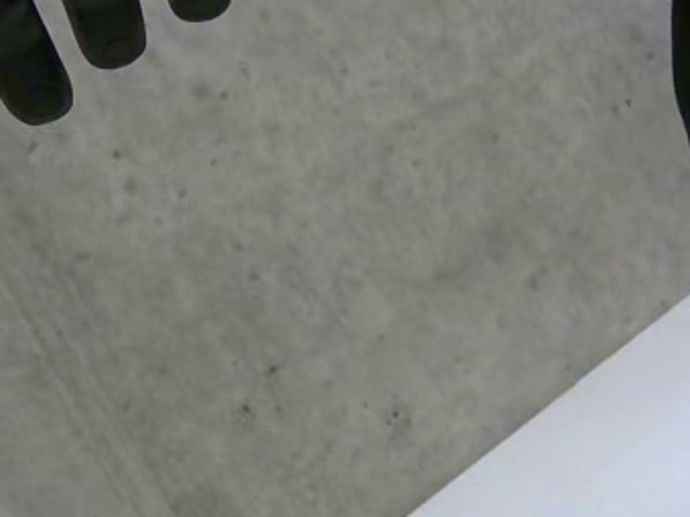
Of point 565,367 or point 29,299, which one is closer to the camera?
point 29,299

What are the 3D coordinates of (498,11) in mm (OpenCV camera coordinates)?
(159, -256, 835)

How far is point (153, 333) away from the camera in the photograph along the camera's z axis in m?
0.623

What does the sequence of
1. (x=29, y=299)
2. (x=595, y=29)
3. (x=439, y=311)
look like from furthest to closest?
(x=595, y=29)
(x=439, y=311)
(x=29, y=299)

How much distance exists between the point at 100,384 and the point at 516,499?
0.321 meters

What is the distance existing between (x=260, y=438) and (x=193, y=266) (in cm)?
15.0

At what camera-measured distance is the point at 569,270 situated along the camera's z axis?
80.0cm

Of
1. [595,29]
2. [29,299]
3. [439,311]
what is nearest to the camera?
[29,299]

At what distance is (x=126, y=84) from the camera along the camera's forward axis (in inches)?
25.97

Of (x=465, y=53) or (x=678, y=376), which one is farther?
(x=465, y=53)

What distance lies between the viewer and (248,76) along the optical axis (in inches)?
27.77

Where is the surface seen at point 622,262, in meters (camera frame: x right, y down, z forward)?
(0.289, 0.005, 0.830)

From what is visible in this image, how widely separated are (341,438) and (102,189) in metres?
0.282

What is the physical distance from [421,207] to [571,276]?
0.584 feet

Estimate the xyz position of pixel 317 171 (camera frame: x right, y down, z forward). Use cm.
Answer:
(-2.4, -7.7, 71.1)

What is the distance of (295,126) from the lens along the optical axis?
712 millimetres

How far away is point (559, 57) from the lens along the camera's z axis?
33.66 inches

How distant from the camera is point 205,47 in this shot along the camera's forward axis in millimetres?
694

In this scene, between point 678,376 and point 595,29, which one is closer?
point 678,376

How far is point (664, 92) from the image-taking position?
91.0cm

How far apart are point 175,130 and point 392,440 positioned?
1.052 feet

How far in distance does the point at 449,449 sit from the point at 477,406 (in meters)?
0.049

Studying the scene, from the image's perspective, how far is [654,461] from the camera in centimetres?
50.6
